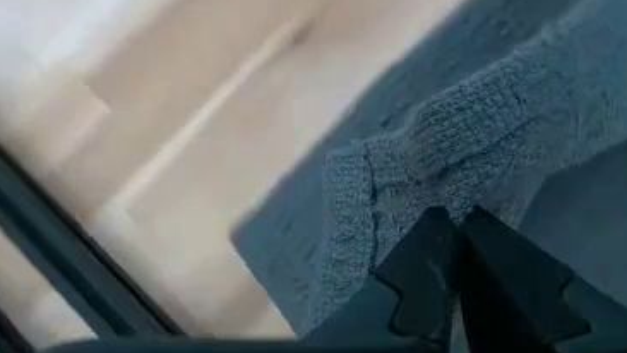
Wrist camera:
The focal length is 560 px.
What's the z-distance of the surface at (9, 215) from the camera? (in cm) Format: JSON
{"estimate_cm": 31.3}
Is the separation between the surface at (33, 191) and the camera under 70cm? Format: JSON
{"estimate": true}
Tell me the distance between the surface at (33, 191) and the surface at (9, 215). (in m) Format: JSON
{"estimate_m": 0.016}
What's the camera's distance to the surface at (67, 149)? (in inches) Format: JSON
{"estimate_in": 12.7}
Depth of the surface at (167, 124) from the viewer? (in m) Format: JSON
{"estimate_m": 0.311}
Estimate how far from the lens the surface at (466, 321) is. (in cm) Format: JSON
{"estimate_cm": 9.1}
